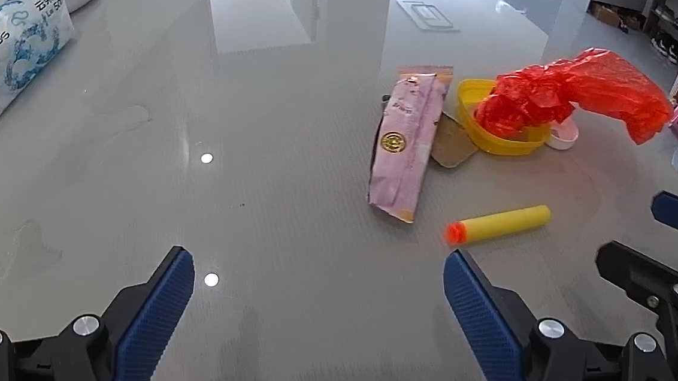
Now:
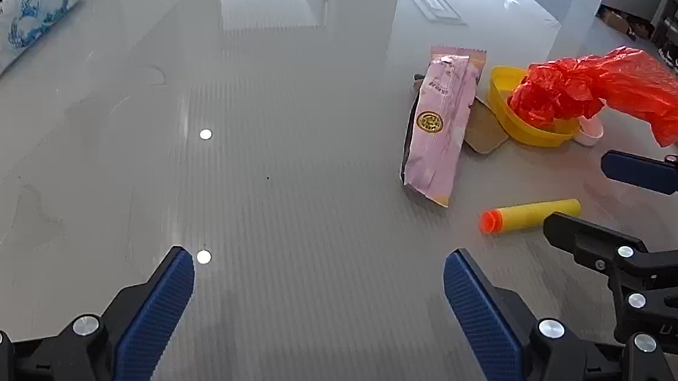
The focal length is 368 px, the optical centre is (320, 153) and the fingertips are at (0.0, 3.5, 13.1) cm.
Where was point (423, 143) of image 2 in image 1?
[387, 163]
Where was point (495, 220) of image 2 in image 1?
[458, 232]
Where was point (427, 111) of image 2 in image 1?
[391, 131]
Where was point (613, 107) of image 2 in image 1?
[586, 109]
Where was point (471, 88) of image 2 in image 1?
[436, 105]
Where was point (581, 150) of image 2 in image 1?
[556, 154]
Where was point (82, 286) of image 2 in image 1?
[83, 304]
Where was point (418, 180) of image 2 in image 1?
[382, 198]
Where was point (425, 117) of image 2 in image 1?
[389, 137]
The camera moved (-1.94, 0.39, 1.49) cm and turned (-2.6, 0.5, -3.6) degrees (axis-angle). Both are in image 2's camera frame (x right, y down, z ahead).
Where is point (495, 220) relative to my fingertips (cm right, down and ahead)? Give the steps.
Same point in image 1: (458, 232)
Lens distortion: too large to triangulate
Depth by eye ≈ 16.8 cm
Right of the camera ≈ 8.8 cm
Down from the camera ≈ 3.4 cm
From the fingertips = (right, down, depth) - fingertips = (8.8, 3.4, 16.8) - (0.0, 3.5, 13.1) = (8.8, -0.1, 3.7) cm
Between the fingers? no
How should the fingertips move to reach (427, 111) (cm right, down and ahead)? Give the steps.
Same point in image 1: (391, 131)
Lens distortion: too large to triangulate
Depth by eye ≈ 20.4 cm
Right of the camera ≈ 6.2 cm
Down from the camera ≈ -2.5 cm
From the fingertips = (right, down, depth) - fingertips = (6.2, -2.5, 20.4) - (0.0, 3.5, 13.1) = (6.2, -6.0, 7.3) cm
Between the fingers? no
